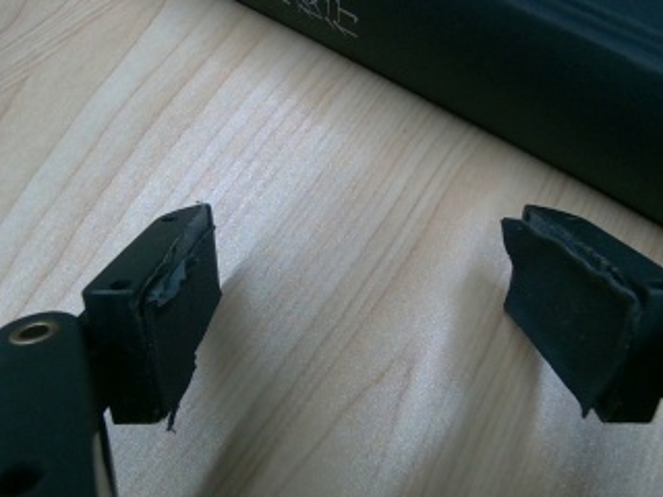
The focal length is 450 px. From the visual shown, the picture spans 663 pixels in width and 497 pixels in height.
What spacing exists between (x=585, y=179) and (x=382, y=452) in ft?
0.275

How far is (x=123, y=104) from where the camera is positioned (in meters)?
0.128

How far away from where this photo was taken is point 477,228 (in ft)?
0.364

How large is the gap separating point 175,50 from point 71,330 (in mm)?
105

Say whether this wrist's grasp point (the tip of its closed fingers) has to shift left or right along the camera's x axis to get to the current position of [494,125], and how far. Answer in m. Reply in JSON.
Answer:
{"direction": "right", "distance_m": 0.033}

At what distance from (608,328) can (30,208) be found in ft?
0.423

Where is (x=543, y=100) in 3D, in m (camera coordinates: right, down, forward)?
(0.049, -0.034, 0.103)

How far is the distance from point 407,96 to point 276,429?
9.5 centimetres

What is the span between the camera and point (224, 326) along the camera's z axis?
0.100 m

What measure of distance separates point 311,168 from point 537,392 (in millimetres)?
75

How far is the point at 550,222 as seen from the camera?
0.271 ft

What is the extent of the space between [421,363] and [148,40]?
12.5 cm

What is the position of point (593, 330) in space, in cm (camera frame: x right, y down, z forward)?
(4.1, 1.3, 7.0)

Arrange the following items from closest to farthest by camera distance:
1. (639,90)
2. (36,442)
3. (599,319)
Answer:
(36,442), (599,319), (639,90)

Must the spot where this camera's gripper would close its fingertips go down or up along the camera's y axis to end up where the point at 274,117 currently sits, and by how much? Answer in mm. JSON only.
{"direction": "up", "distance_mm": 39}

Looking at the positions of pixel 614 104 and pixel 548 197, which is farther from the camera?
pixel 548 197

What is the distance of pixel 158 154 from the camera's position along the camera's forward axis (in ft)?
0.396

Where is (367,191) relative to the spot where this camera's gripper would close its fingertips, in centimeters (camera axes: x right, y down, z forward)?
(-0.1, -1.7, 0.4)

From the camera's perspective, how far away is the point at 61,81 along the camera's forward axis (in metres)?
0.132

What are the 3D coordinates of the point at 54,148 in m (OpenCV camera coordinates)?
(-0.075, -0.027, 0.122)

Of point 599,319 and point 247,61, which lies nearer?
point 599,319

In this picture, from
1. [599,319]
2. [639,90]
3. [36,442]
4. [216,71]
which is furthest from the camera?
[216,71]

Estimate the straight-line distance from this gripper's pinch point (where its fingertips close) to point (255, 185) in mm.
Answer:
35

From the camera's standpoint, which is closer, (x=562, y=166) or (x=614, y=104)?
(x=614, y=104)

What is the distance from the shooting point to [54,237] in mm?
110

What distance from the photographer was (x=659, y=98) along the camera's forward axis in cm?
8.8

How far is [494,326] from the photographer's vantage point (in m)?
0.101
